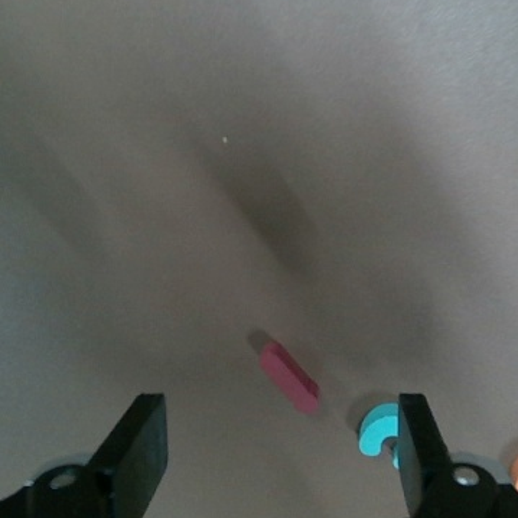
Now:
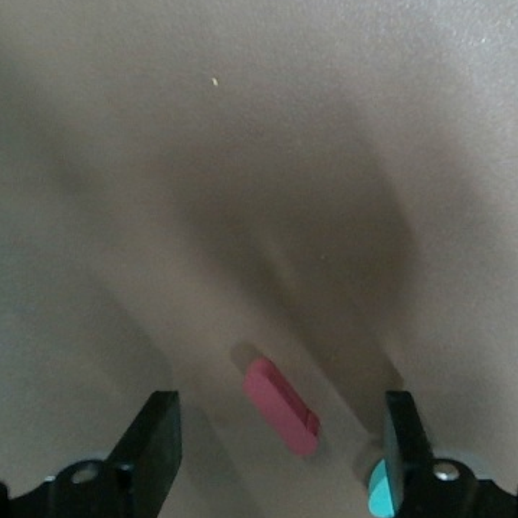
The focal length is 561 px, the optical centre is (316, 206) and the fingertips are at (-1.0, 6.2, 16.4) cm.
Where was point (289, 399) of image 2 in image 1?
[294, 371]
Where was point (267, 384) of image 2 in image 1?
[277, 360]
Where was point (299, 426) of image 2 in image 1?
[303, 391]
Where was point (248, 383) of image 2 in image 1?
[262, 360]
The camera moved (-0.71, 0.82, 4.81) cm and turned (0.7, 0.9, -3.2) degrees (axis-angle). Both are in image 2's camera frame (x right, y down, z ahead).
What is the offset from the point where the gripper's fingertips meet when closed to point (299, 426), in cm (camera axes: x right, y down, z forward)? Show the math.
Match in image 1: (303, 391)
Lens distortion: small
With the camera's turn undone = (303, 391) rotated by (-0.7, -0.9, 3.2) degrees = (284, 397)
Parallax in y = 397 − 426 = -29 px
Pixels from centre = 397 − 206 = 191 px
Depth = (focal length × move down − pixels from centre × move ahead) ÷ parallax = (561 × 0.82 − 191 × 4.81) ÷ (-29) = (460.02 − 918.71) ÷ (-29) = -458.69 ÷ (-29) = 15.8 cm
Right of the camera = (x − centre x) × depth ÷ focal length = (299 − 316) × 15.8 ÷ 561 = -0.5 cm
Down from the camera = (y − centre y) × depth ÷ focal length = (426 − 206) × 15.8 ÷ 561 = 6.2 cm
From the fingertips = (right, down, depth) − fingertips = (-0.5, 6.2, 15.8) − (-1.0, 6.2, 16.4) = (0.5, 0.0, -0.6) cm
Would the fingertips close on that exact spot? yes
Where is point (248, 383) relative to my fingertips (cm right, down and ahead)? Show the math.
Match in image 1: (262, 360)
Lens distortion: small
With the camera's turn undone = (262, 360) rotated by (-0.7, -0.9, 3.2) degrees = (244, 364)
Parallax in y = 364 − 383 = -19 px
Pixels from centre = 364 − 206 = 158 px
Depth = (focal length × move down − pixels from centre × move ahead) ÷ parallax = (561 × 0.82 − 158 × 4.81) ÷ (-19) = (460.02 − 759.98) ÷ (-19) = -299.96 ÷ (-19) = 15.8 cm
Right of the camera = (x − centre x) × depth ÷ focal length = (248 − 316) × 15.8 ÷ 561 = -1.9 cm
Down from the camera = (y − centre y) × depth ÷ focal length = (383 − 206) × 15.8 ÷ 561 = 5.0 cm
From the fingertips = (right, down, depth) − fingertips = (-1.9, 5.0, 15.8) − (-1.0, 6.2, 16.4) = (-0.9, -1.2, -0.6) cm
Would the fingertips close on that exact spot? maybe
